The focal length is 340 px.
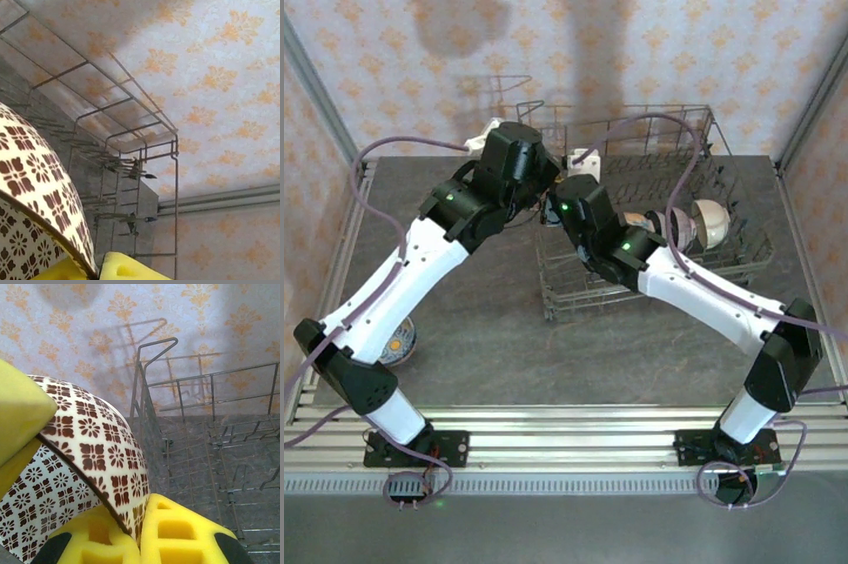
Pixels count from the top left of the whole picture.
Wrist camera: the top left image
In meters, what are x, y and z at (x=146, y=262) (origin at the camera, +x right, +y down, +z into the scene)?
(0.014, 0.277, 0.775)

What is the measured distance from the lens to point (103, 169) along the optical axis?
709 mm

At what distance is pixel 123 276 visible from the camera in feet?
0.26

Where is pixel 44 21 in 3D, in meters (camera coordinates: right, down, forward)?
(-0.142, -0.177, 0.500)

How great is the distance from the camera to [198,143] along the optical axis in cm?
69.8

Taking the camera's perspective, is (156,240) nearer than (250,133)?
No

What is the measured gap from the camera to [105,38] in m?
0.52

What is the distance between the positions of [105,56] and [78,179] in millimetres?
239

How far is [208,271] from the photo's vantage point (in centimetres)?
77.4

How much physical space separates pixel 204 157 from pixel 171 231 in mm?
251

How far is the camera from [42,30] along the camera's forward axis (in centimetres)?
51.5

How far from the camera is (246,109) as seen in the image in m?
0.61

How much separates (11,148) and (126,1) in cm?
43.5

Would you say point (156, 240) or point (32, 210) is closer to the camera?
point (32, 210)

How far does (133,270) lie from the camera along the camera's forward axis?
0.08 meters

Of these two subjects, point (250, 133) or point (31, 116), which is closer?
point (31, 116)

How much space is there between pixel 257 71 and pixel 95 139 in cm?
33.3
